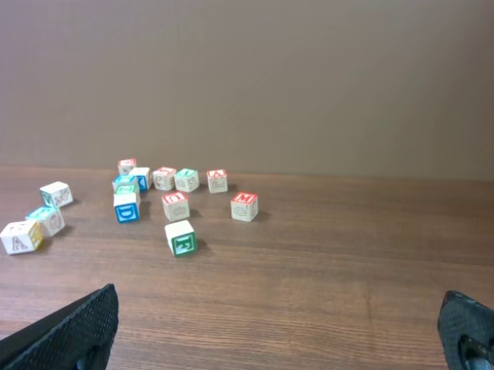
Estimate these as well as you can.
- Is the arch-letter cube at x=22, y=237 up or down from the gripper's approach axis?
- Down
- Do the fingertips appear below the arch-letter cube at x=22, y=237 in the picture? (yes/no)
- Yes
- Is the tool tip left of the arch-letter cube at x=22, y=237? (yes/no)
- No
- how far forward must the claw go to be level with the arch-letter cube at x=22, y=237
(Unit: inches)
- 10.6 in
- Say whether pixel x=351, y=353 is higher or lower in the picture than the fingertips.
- Lower
